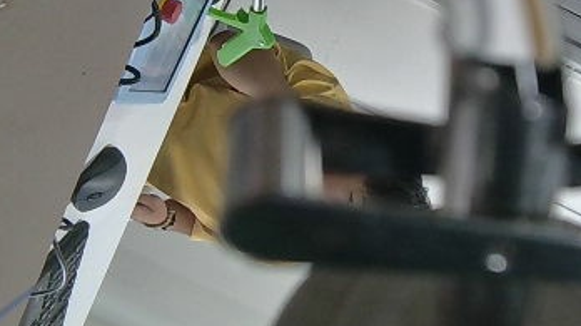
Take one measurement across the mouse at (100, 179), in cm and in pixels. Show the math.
Actual size ≈ 9.2 cm
Endpoints: (81, 210), (119, 151)
Size in the image = √((119 − 81)² + (210 − 151)²) = 70 px
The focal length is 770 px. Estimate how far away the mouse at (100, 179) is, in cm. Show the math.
Depth = focal length × actual size ÷ size in the image = 770 × 9.2 ÷ 70 = 101.2 cm
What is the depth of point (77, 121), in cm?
57.1
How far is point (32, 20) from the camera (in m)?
0.427
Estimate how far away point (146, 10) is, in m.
0.607
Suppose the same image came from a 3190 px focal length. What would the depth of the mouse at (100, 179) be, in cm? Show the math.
Depth = focal length × actual size ÷ size in the image = 3190 × 9.2 ÷ 70 = 419.3 cm
